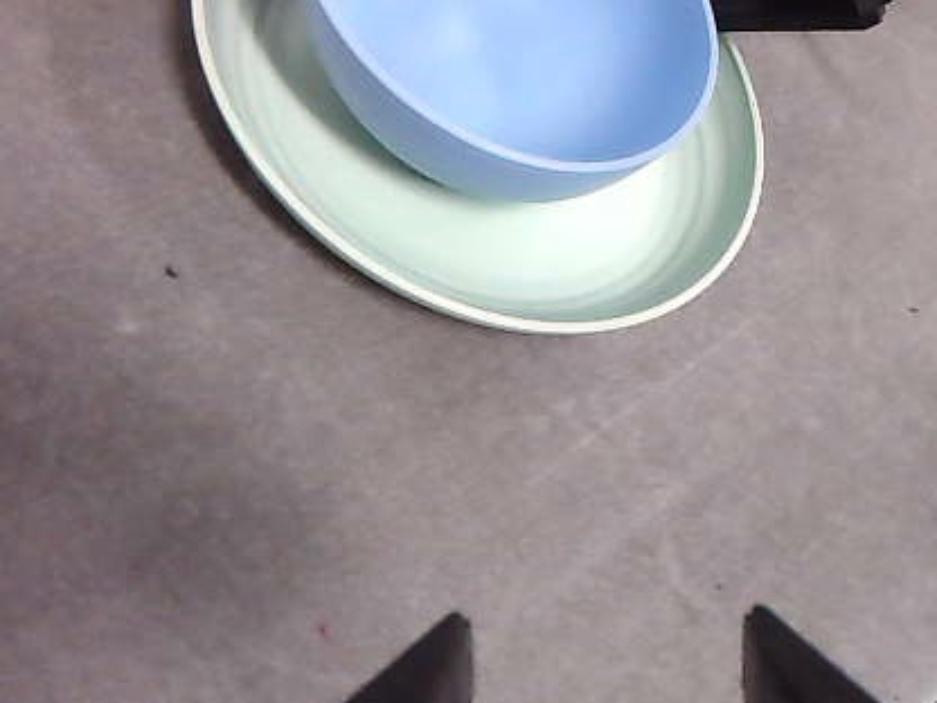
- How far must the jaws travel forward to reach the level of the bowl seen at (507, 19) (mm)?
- Still 304 mm.
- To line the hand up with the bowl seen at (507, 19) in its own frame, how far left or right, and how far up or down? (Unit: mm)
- Move 40 mm left and 69 mm up.
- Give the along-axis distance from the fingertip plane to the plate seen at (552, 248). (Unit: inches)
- 10 in in the pointing direction.
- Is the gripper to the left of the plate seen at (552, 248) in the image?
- No.
